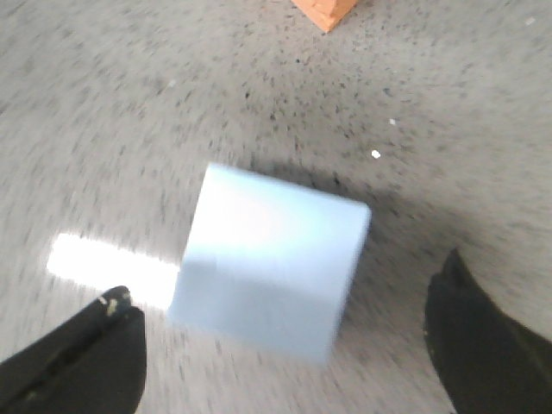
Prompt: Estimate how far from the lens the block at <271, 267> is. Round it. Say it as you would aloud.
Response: fourteen centimetres

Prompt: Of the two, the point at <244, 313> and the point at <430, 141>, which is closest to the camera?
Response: the point at <244, 313>

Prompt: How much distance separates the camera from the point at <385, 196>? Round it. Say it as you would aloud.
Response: twenty-one centimetres

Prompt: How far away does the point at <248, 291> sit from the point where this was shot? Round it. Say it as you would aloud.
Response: fourteen centimetres

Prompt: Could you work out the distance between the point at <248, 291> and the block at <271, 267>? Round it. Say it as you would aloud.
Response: one centimetre

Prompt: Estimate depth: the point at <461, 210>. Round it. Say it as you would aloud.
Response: twenty-one centimetres

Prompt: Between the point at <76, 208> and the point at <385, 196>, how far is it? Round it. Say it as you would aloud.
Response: fifteen centimetres

